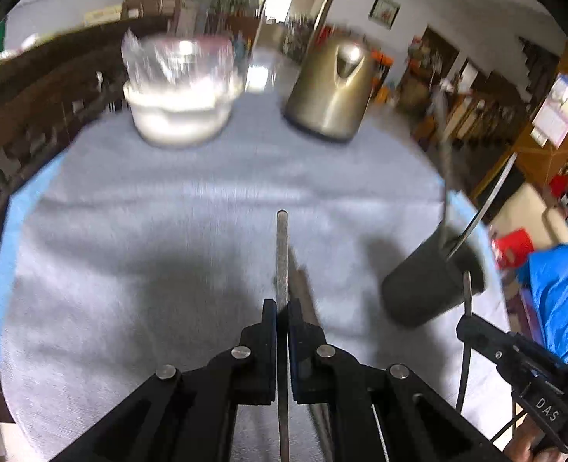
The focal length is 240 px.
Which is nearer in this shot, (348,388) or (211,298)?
(348,388)

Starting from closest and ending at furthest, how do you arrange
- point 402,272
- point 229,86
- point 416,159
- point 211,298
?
point 211,298
point 402,272
point 229,86
point 416,159

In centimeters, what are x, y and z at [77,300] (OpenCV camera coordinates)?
(-18.4, 5.9, 14.6)

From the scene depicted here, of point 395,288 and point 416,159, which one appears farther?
point 416,159

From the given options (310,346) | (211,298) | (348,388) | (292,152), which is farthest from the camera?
(292,152)

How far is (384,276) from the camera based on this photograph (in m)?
0.264

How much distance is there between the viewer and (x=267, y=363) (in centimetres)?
8.0

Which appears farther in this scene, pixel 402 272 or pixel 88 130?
pixel 88 130

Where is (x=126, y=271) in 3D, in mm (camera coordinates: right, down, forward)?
(-141, 34, 178)

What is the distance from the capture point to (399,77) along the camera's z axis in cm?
351.6

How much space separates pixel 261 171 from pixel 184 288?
189 millimetres

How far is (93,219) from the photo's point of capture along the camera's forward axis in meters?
0.196

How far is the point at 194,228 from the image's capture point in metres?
0.232

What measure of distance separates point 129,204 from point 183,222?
7.1 centimetres

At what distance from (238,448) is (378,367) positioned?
14.8 cm

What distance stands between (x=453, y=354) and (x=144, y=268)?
0.369m

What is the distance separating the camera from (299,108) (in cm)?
40.0

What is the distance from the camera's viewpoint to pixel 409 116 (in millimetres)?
3709

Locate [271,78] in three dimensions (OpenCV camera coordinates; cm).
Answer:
(-14.1, -192.9, 256.5)

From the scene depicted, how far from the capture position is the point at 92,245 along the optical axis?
0.179 meters

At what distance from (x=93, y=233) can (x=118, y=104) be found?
42.4cm

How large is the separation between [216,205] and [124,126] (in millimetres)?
252

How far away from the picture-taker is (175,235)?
220 millimetres
